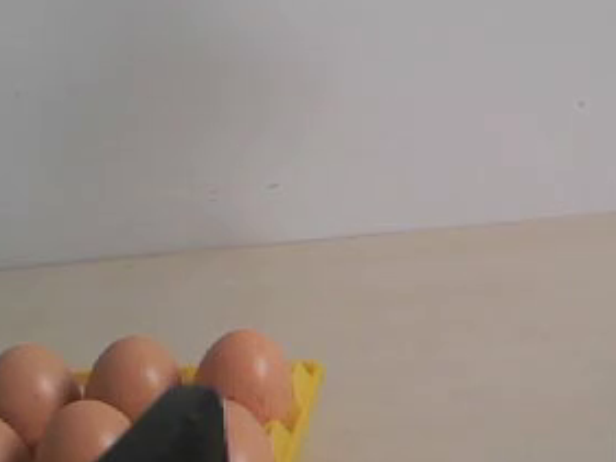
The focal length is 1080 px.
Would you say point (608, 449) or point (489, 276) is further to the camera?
point (489, 276)

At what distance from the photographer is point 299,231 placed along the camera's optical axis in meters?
0.75

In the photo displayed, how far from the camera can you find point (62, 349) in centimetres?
64.8

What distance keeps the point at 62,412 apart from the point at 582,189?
0.40 m

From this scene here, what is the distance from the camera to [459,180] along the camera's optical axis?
72.1 centimetres

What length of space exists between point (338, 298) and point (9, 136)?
0.25 meters

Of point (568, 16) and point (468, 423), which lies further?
point (568, 16)

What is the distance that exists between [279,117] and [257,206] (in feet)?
0.22

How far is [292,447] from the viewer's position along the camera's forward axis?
463mm

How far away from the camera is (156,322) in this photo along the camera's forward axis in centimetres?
66.0

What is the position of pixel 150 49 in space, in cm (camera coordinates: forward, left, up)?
(70.1, 10.1, 11.7)

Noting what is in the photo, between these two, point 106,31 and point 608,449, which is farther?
point 106,31

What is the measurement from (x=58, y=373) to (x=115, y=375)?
0.095ft

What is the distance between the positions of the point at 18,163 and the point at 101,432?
0.36 metres

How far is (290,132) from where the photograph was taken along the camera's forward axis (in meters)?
0.72

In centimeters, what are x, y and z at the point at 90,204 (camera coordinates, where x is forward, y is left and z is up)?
(75.4, 14.6, 1.9)

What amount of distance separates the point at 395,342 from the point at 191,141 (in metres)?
0.22

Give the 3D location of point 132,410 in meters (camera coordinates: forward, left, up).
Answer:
(0.465, 0.072, -0.074)

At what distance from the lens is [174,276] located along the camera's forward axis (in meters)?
0.71

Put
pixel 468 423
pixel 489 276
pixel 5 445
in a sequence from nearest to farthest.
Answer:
pixel 5 445 → pixel 468 423 → pixel 489 276

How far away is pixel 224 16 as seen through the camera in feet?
2.25

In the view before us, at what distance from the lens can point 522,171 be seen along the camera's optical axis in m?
0.71

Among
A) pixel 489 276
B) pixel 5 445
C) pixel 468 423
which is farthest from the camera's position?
pixel 489 276
